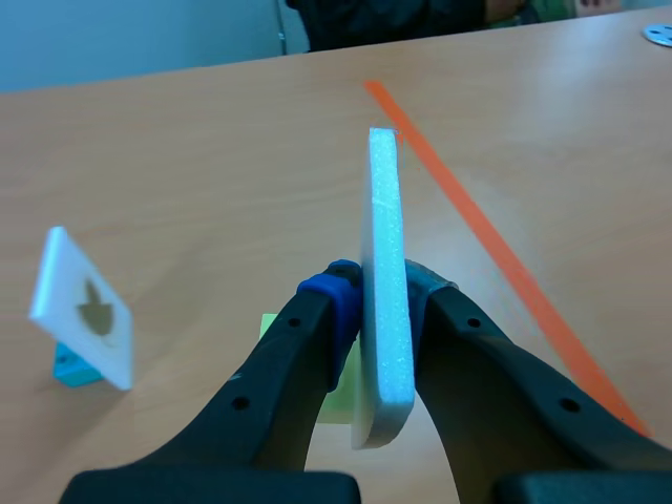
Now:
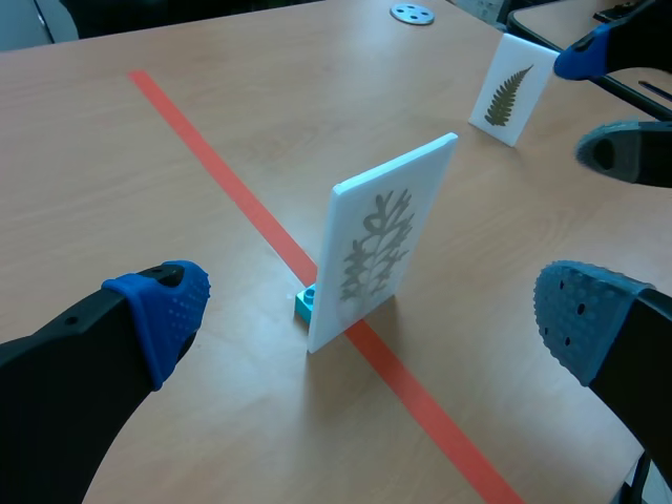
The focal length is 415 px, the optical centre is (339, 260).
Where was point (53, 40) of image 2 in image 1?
[285, 52]
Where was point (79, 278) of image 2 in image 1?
[311, 263]
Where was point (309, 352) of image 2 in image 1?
hidden
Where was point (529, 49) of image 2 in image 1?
out of view
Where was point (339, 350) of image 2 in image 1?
hidden
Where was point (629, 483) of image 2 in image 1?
out of view
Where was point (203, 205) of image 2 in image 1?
[429, 213]
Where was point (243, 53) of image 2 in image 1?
[475, 68]
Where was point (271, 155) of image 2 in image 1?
[500, 174]
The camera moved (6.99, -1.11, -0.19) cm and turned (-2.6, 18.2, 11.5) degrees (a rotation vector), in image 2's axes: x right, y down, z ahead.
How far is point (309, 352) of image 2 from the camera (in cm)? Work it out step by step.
Match in image 1: hidden, so can't triangulate
Depth by eye ≈ 29.0 cm
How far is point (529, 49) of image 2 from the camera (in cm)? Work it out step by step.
Match in image 1: out of view, so can't triangulate
Depth by eye ≈ 42.6 cm
